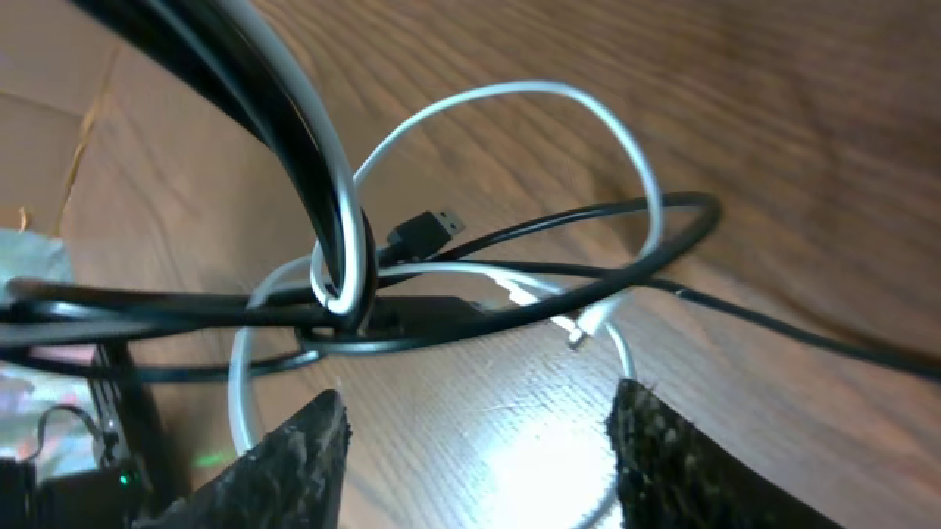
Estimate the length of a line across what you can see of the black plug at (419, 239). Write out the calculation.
Physical size ≈ 1.6 cm
Endpoints: (409, 219), (428, 257)
Size in the image = sqrt((428 - 409)^2 + (257 - 219)^2) = 42 px
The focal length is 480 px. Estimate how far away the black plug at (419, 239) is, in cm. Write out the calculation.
Distance from the camera = focal length * physical size / size in the image = 480 * 1.6 / 42 = 18.3 cm
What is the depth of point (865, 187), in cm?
16.7
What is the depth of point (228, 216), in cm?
43.9
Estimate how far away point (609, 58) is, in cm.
23.1
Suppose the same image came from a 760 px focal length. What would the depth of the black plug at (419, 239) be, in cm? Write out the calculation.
Distance from the camera = focal length * physical size / size in the image = 760 * 1.6 / 42 = 29.0 cm
